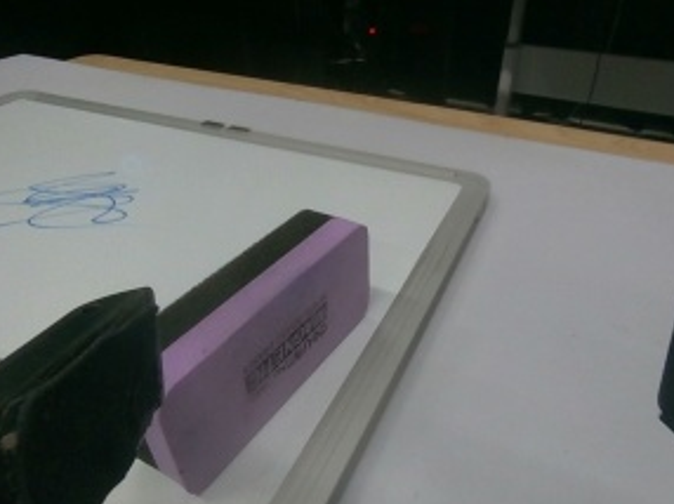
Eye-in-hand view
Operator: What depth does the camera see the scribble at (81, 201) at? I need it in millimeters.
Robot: 321 millimeters
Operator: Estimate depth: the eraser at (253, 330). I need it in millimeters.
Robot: 164 millimeters
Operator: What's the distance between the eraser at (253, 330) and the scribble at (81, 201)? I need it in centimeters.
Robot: 22.0 centimeters
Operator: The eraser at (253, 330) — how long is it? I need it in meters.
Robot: 0.107 meters
